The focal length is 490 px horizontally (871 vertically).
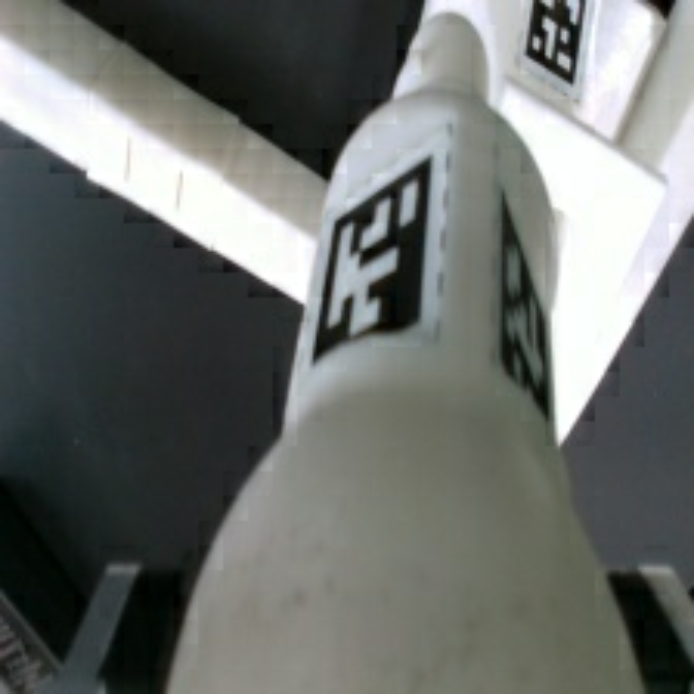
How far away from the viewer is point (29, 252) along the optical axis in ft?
0.81

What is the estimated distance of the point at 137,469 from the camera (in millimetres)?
299

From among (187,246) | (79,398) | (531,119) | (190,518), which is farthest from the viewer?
(190,518)

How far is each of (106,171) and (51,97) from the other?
24 mm

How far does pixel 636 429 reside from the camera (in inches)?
10.62

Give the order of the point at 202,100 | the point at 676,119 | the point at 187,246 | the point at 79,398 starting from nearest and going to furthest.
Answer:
the point at 676,119
the point at 202,100
the point at 187,246
the point at 79,398

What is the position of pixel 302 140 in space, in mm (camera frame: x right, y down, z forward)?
(-22, -50, 218)

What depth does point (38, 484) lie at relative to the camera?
308mm

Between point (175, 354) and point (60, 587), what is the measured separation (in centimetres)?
15.5

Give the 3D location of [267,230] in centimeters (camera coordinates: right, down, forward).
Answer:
(-3.4, -2.5, 20.0)

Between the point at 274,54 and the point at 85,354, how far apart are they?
14.8cm

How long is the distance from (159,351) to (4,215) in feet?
0.26

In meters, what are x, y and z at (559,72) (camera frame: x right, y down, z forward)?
(0.074, -0.054, 0.175)

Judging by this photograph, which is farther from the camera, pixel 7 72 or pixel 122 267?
pixel 122 267

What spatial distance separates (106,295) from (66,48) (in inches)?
3.25

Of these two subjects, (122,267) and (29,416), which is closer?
(122,267)

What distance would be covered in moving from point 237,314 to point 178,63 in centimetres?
7.5

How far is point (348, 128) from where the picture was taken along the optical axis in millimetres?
215

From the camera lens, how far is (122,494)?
0.31 metres

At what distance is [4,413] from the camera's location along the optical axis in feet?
0.94

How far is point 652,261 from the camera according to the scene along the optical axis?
19.6cm

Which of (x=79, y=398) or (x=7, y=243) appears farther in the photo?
(x=79, y=398)

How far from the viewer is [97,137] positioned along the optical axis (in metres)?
0.19
